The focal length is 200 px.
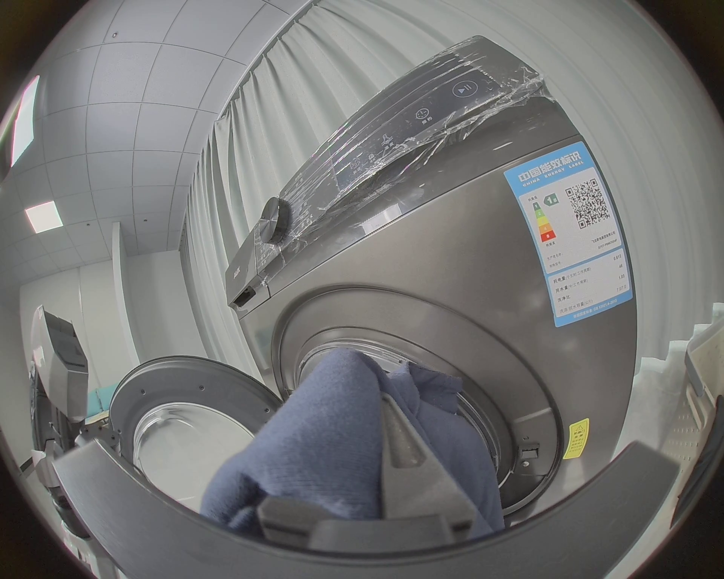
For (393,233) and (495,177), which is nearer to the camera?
(495,177)

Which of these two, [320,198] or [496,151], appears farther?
[320,198]

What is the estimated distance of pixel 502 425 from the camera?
0.137m

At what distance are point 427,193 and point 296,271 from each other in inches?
6.70

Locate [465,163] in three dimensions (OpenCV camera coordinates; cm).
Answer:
(7.0, -8.5, 11.1)

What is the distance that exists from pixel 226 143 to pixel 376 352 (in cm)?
208.9

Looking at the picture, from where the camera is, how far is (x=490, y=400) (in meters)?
0.141

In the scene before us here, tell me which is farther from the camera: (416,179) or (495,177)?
(416,179)

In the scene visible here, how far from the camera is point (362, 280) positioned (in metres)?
0.182

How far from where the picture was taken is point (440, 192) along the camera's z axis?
0.125 m

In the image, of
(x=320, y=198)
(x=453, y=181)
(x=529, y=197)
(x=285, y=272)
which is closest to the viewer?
(x=529, y=197)

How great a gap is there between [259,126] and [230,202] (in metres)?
0.596

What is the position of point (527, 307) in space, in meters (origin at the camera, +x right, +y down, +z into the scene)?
(0.113, 0.013, 0.109)

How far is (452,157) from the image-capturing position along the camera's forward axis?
4.48 inches

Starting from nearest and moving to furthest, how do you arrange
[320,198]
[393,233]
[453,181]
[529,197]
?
[529,197], [453,181], [393,233], [320,198]

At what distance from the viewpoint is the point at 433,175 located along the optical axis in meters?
0.124

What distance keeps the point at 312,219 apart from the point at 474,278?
0.157 metres

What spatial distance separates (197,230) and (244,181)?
106.7 cm

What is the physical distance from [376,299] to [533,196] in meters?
0.149

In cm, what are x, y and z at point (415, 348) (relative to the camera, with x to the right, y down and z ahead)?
(5.0, 5.6, 17.7)

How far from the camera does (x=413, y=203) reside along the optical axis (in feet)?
0.454

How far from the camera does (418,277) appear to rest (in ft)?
0.498

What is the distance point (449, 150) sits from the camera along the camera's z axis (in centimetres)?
11.3
